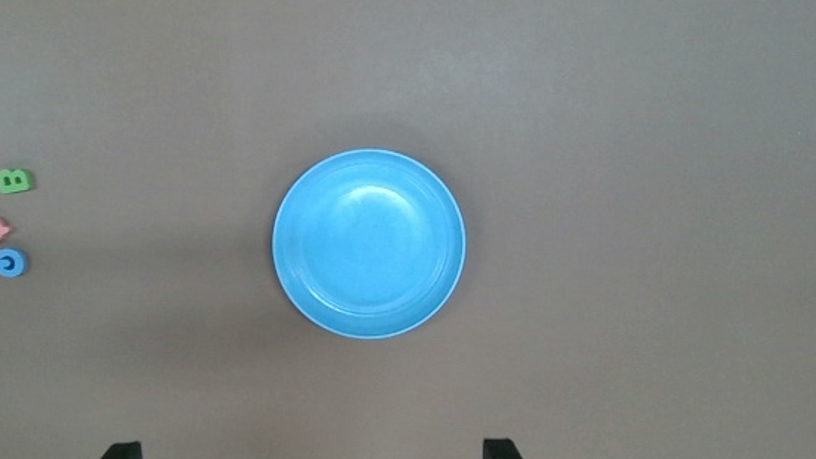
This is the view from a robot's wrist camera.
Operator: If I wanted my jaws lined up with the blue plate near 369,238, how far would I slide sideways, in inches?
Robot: right by 1.4
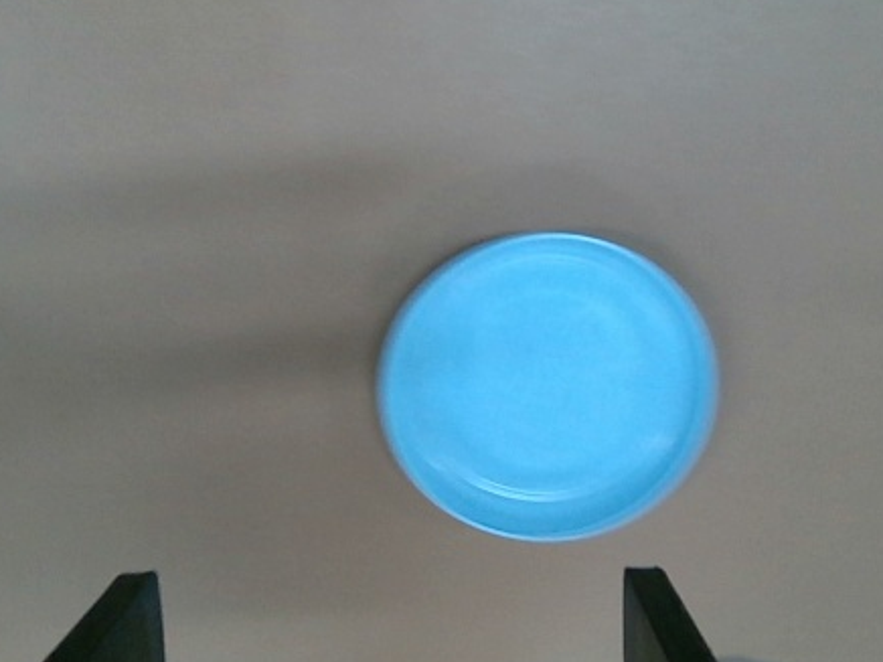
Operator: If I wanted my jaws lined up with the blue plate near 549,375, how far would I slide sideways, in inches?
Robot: right by 3.1
